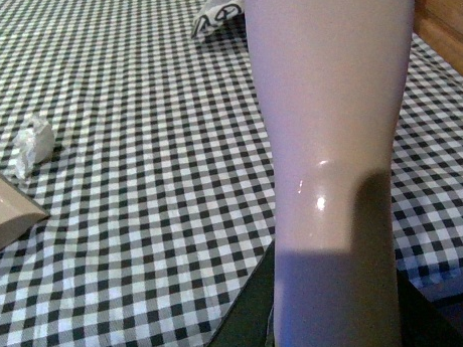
Figure out the length of the trash. Give it in cm. Number only.
8.0
Depth to the trash, please. Give it in cm. Number only.
48.9
Work out how far the brush handle is from the camera's viewpoint. Give it in cm. Number only.
8.1
